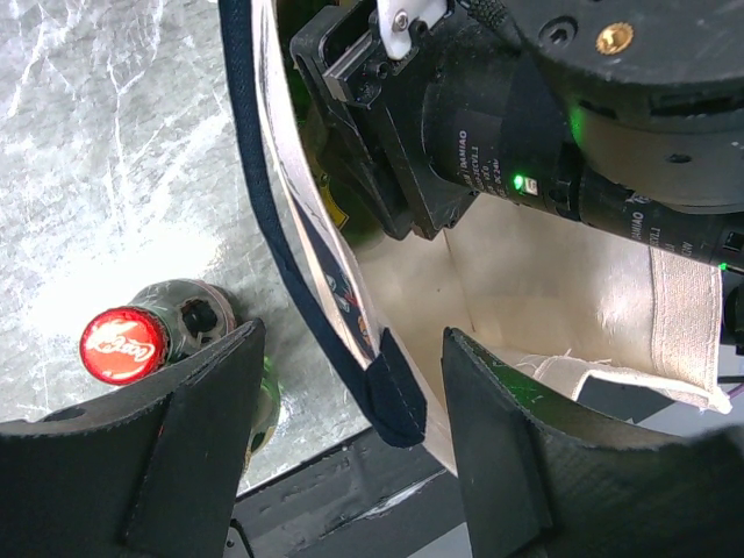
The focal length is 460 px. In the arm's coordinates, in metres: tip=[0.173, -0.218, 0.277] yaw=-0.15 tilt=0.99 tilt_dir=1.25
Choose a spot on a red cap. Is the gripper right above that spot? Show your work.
Red cap: pixel (124, 340)
Going straight down, the gripper lands at: (288, 326)
Error right in the image ≈ -0.073 m
Error up in the image ≈ -0.003 m
Image right, in the arm's axes = (cos(yaw), sin(yaw)) = (cos(-0.15), sin(-0.15)) = (0.989, -0.149)
Image up, in the arm's axes = (-sin(yaw), cos(yaw)) = (0.149, 0.989)
Move = error right · image right + error up · image up = -0.073 · (0.989, -0.149) + (-0.003) · (0.149, 0.989) = (-0.073, 0.008) m
New position = tip + move = (0.173, -0.218) + (-0.073, 0.008) = (0.100, -0.210) m
Length of the move = √((-0.073)² + 0.008²) = 0.073 m
Lined up (within 0.02 m)? 0.073 ≥ 0.02, so no
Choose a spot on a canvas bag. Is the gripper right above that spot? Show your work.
Canvas bag: pixel (634, 313)
Going straight down, the gripper lands at: (288, 326)
Error right in the image ≈ 0.159 m
Error up in the image ≈ 0.011 m
Image right, in the arm's axes = (cos(yaw), sin(yaw)) = (cos(-0.15), sin(-0.15)) = (0.989, -0.149)
Image up, in the arm's axes = (-sin(yaw), cos(yaw)) = (0.149, 0.989)
Move = error right · image right + error up · image up = 0.159 · (0.989, -0.149) + 0.011 · (0.149, 0.989) = (0.159, -0.013) m
New position = tip + move = (0.173, -0.218) + (0.159, -0.013) = (0.332, -0.231) m
Length of the move = √(0.159² + (-0.013)²) = 0.160 m
Lined up (within 0.02 m)? 0.160 ≥ 0.02, so no
